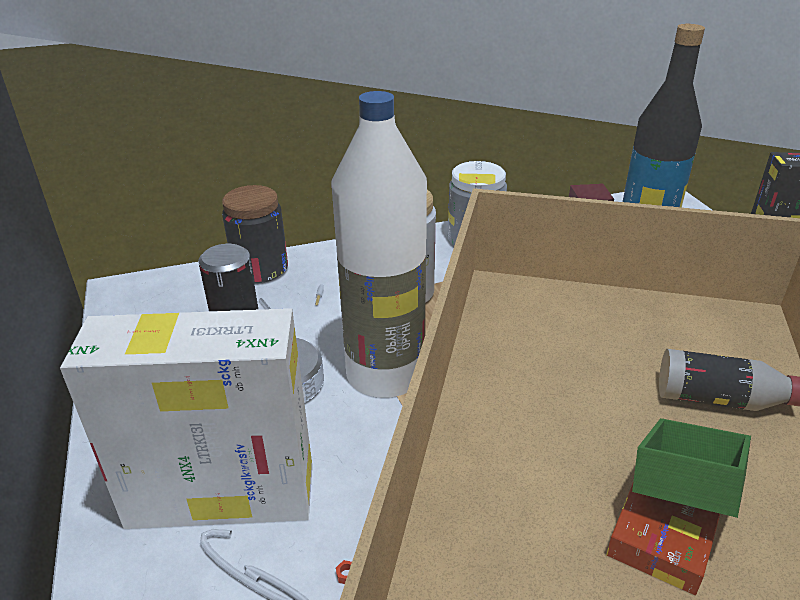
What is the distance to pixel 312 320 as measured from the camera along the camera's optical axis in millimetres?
853

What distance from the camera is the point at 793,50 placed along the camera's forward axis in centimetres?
279.7

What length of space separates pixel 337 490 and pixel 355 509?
28 millimetres

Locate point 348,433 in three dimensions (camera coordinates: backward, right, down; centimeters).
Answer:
(-69.9, -5.2, 13.5)

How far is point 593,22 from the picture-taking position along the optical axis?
306.2 cm

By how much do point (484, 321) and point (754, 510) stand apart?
0.350 meters

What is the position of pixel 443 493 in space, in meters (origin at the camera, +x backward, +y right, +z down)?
(-0.634, 0.040, 0.177)

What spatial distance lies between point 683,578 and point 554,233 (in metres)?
0.449

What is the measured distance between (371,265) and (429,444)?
187 millimetres

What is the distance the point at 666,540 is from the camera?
22.03 inches

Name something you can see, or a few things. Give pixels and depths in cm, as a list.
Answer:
- bottle (725, 381): 68.9 cm

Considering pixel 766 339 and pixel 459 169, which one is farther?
pixel 459 169

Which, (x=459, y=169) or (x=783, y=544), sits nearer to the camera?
(x=783, y=544)

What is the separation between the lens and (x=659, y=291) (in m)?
0.889

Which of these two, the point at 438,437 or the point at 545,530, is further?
the point at 438,437

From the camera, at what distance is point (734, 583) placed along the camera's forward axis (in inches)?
21.95

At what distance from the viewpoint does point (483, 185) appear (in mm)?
912

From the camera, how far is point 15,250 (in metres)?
0.704
